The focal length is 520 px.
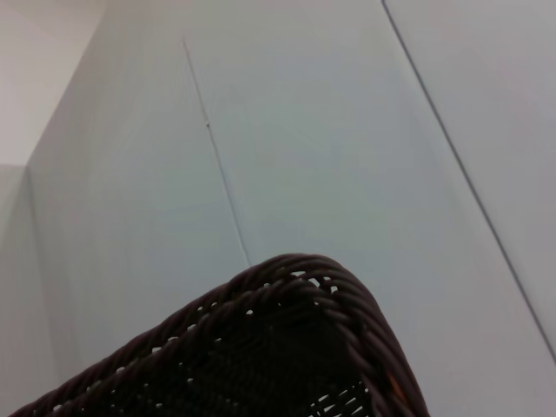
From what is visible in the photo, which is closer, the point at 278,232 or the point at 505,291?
the point at 505,291

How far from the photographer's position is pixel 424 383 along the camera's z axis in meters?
0.599

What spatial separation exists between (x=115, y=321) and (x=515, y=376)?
0.856 metres

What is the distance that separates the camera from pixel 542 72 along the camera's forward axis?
53.8 centimetres

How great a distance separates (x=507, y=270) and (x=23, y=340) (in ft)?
4.256

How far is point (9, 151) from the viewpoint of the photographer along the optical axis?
5.178ft

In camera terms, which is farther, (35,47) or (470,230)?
(35,47)

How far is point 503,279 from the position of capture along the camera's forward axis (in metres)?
0.551

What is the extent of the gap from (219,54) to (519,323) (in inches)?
26.61

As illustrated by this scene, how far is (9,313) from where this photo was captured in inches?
56.53

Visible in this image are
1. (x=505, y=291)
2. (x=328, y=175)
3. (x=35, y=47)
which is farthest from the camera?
(x=35, y=47)

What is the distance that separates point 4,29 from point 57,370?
922 millimetres

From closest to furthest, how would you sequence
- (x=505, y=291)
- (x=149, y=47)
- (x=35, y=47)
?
1. (x=505, y=291)
2. (x=149, y=47)
3. (x=35, y=47)

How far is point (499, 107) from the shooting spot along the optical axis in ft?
1.857

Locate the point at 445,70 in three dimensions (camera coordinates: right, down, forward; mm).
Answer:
(187, -162, 616)

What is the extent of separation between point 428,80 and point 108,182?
2.809ft

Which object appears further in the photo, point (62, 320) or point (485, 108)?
point (62, 320)

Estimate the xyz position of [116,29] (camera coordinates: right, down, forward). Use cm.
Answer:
(-41.0, -44.3, 130.2)

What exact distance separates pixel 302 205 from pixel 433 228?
214 mm

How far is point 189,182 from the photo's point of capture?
986 mm

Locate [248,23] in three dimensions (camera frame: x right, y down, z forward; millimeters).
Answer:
(-61, -317, 897)

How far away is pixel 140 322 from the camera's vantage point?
1069mm

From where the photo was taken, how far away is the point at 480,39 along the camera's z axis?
587 millimetres
